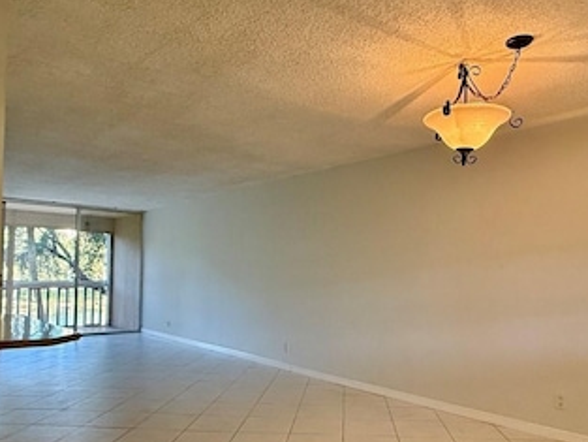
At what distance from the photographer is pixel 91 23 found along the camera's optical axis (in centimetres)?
240

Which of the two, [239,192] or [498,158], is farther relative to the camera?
[239,192]

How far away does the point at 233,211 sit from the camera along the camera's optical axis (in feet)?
22.2

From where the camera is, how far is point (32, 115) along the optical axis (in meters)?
3.84

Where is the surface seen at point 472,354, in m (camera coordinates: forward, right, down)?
(3.70, 1.60, 1.20)

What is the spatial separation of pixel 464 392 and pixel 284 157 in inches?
116

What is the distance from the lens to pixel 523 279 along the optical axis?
3.48 metres

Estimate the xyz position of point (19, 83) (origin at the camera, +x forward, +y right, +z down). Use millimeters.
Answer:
(3188, -1801, -881)

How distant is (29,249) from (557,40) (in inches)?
358

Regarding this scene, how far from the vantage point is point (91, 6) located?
2.25 m

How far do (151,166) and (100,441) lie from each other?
3.18 meters

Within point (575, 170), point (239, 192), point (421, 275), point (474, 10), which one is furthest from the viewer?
point (239, 192)

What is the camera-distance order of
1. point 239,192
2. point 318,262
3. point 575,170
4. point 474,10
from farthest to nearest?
point 239,192
point 318,262
point 575,170
point 474,10

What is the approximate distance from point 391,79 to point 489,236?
5.63 ft

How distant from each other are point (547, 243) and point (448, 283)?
93 centimetres

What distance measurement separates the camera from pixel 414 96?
10.3 feet

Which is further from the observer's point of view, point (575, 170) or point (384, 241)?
point (384, 241)

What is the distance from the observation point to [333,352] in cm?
500

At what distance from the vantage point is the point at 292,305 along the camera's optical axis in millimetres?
5612

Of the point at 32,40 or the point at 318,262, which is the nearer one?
the point at 32,40

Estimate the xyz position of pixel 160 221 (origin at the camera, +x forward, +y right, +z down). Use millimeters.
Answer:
(8624, -2462, 75)

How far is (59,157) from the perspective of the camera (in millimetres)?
5109

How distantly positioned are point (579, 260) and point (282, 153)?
9.55 ft
